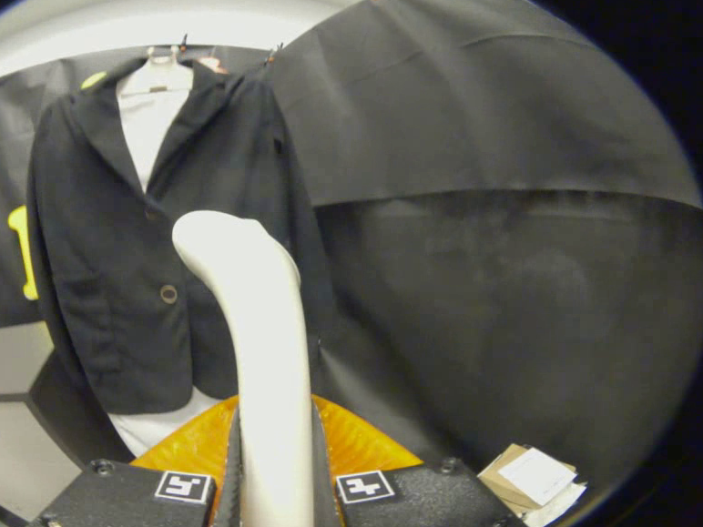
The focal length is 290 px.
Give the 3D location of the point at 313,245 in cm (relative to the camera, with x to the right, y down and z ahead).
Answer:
(-6.0, -3.4, 47.2)

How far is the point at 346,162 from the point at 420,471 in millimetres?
719

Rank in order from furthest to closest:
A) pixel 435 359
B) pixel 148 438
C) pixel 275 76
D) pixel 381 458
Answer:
1. pixel 275 76
2. pixel 435 359
3. pixel 148 438
4. pixel 381 458

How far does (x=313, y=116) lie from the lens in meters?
0.74

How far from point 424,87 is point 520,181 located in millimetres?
298

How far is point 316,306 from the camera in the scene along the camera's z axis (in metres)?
0.48

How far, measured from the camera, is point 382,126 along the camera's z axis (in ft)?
1.98

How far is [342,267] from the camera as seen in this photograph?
2.562 feet

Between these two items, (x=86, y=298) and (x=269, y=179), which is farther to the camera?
(x=269, y=179)

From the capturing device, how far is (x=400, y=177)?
1.982 feet

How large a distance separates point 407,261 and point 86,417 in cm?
70.6

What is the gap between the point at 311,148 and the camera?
75.9 cm

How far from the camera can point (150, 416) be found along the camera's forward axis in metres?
0.29

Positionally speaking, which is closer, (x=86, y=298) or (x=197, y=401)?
(x=86, y=298)

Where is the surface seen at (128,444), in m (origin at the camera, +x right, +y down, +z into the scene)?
(-0.321, 0.323, 0.262)

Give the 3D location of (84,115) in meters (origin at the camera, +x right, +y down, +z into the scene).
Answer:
(-0.344, -0.259, 0.222)

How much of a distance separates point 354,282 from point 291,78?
0.78 meters

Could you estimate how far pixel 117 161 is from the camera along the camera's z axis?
10.10 inches

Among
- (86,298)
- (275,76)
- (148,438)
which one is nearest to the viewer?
(86,298)

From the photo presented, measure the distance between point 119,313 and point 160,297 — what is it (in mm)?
64

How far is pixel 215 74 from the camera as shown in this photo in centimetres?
36.0

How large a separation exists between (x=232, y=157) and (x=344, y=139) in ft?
1.25

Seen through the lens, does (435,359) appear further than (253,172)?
Yes
